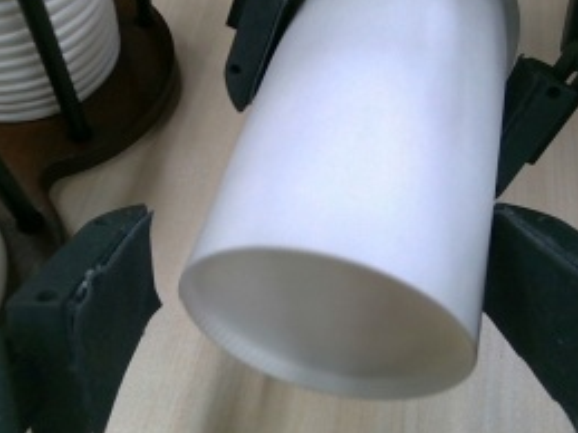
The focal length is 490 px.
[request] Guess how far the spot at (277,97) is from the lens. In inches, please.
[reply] Roughly 3.8 inches.
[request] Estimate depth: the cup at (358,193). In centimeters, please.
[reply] Roughly 7.7 centimeters.
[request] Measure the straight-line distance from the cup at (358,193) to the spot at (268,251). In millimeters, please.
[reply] Roughly 17 millimeters.
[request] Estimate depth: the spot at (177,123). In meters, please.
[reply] Roughly 0.197 meters.
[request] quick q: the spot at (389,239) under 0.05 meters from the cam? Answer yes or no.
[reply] No.
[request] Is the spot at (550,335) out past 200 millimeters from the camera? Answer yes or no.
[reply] No.
